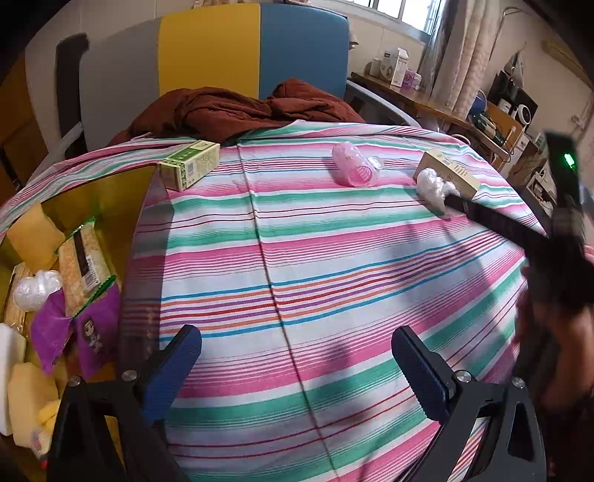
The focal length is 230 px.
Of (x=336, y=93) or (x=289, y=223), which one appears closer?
(x=289, y=223)

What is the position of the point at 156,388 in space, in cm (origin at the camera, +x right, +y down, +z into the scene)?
(-5.0, 4.6, 6.1)

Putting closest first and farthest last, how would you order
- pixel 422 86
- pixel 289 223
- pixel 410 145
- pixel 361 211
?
pixel 289 223, pixel 361 211, pixel 410 145, pixel 422 86

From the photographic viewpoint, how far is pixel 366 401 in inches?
4.66

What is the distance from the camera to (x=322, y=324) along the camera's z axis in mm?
150

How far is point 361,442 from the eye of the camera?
101mm

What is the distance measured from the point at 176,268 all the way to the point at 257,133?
231 millimetres

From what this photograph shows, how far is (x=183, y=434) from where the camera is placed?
92 mm

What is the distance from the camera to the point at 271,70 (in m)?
0.62

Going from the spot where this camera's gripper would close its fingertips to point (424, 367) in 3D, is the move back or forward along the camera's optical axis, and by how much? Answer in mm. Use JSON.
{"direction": "back", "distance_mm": 57}

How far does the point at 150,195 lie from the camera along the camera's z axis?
136mm

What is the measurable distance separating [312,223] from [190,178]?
0.438 feet

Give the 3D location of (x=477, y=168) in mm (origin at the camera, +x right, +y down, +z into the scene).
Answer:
(462, -230, 405)

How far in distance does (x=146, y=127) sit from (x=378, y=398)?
0.47 metres

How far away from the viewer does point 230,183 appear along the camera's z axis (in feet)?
0.74

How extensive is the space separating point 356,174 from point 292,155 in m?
0.09

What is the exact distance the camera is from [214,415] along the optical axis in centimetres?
10.4

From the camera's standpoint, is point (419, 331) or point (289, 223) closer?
point (419, 331)

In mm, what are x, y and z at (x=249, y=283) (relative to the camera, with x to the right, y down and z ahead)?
(-33, 17, 161)

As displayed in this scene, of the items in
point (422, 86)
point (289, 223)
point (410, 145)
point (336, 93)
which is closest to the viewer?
point (289, 223)

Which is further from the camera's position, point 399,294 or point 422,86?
point 422,86

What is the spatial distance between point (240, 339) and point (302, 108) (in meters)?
0.36

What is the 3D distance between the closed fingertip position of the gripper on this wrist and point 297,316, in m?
0.02

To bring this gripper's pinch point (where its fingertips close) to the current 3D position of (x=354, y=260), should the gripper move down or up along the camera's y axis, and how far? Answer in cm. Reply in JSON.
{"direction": "up", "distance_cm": 3.4}

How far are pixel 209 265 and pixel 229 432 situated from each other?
11.9 centimetres

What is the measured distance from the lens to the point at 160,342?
0.409 feet

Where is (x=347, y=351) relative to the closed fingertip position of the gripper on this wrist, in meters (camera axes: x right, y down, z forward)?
(0.035, 0.026, 0.009)
